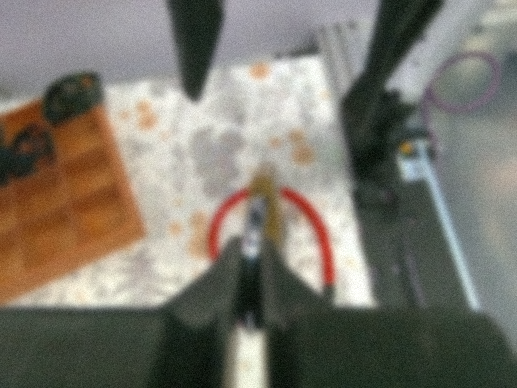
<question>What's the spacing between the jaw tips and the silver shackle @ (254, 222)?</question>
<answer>1.4cm.</answer>
